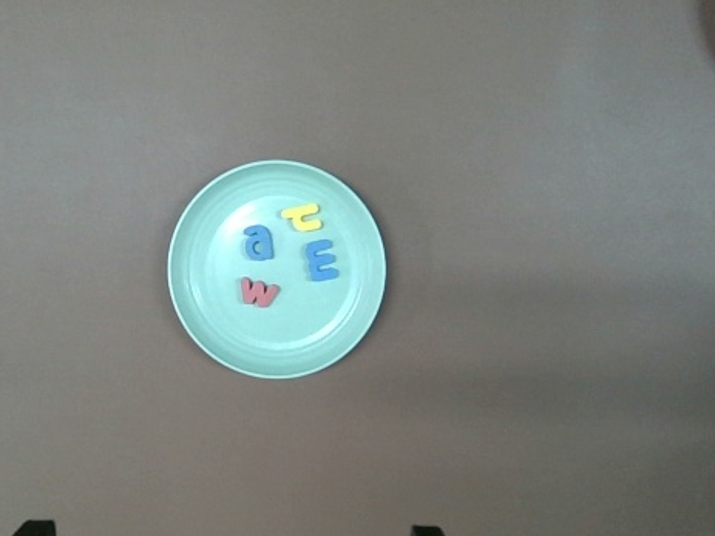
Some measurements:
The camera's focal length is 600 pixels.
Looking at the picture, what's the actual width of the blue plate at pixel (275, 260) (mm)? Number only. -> 198
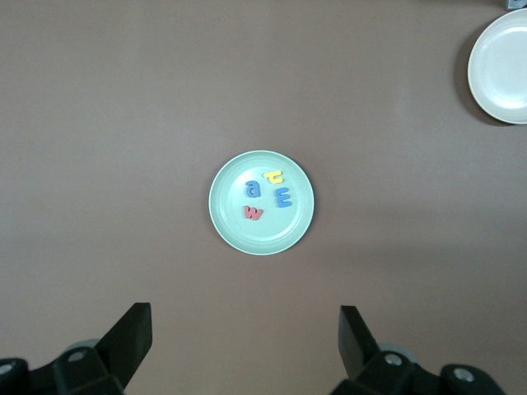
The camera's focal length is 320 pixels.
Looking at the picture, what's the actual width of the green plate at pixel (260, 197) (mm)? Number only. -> 199
